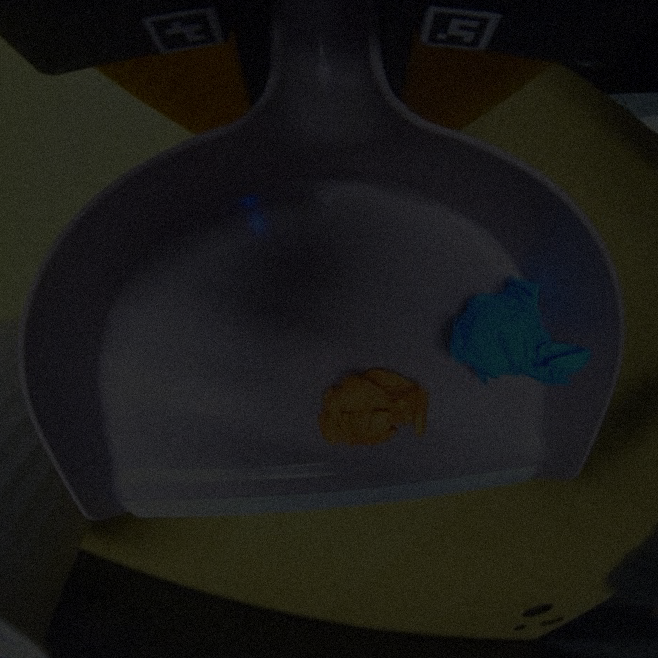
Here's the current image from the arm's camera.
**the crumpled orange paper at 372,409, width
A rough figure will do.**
42 millimeters

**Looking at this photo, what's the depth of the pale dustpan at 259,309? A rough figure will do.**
157 millimeters

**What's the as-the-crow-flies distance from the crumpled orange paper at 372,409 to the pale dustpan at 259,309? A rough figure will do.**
59 millimeters

